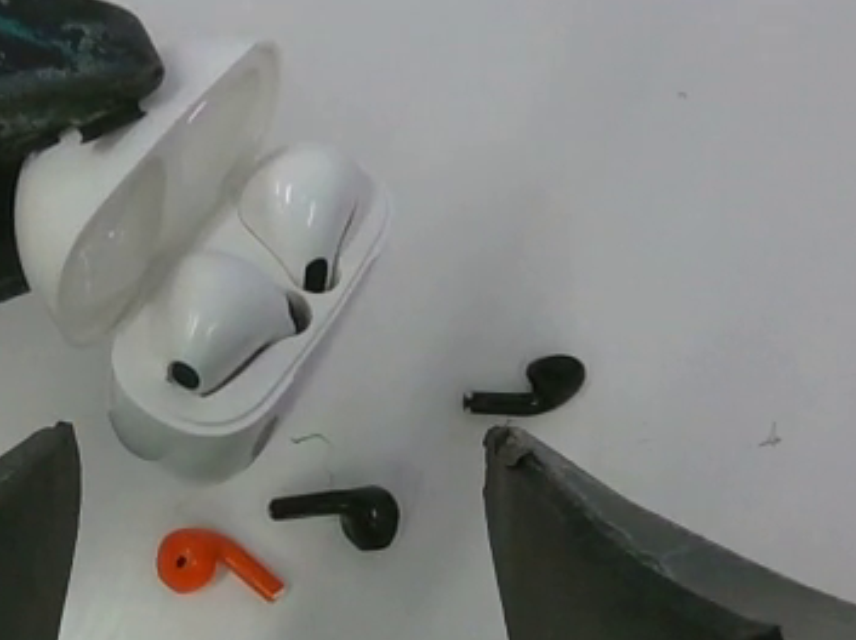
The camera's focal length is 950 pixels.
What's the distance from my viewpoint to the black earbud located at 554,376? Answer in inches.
9.8 inches.
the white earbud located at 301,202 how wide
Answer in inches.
0.5 inches.
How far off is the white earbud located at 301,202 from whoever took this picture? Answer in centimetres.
10.4 centimetres.
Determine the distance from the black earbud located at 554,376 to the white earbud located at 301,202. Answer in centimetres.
16.1 centimetres.
